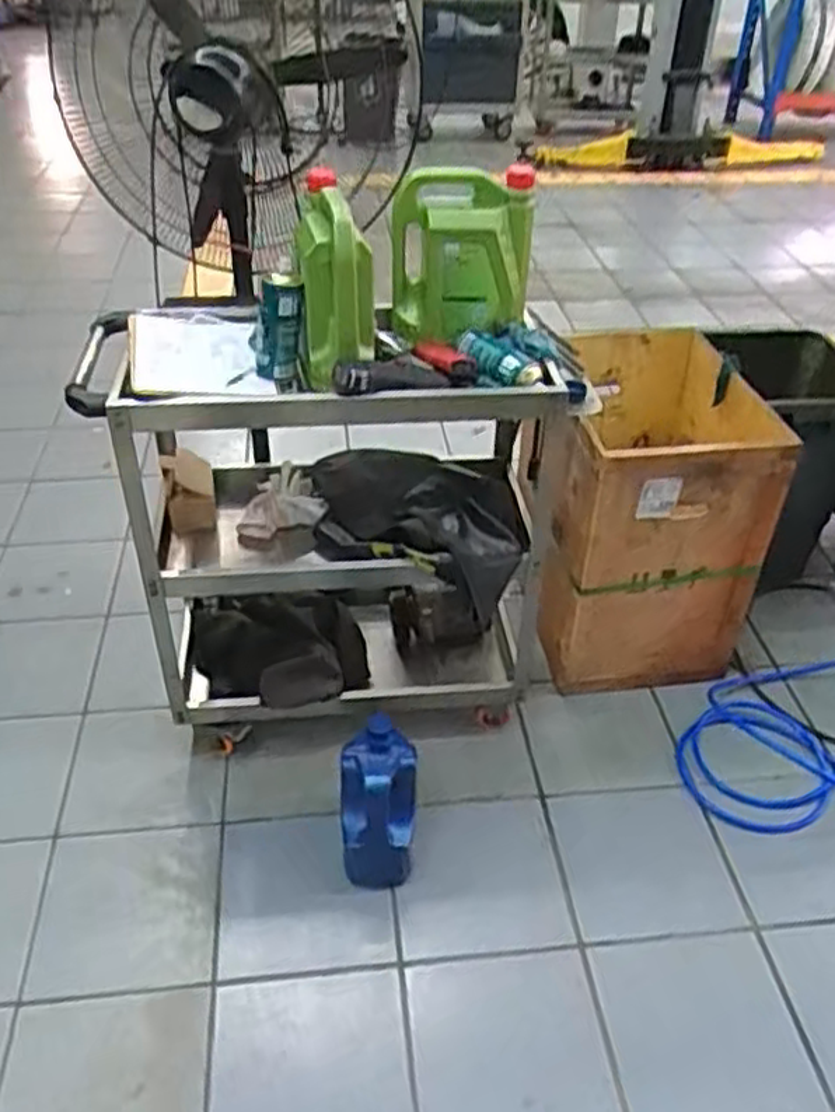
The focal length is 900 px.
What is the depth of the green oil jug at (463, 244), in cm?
147.9
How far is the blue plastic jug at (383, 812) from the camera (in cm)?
159.2
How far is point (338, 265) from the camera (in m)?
1.339
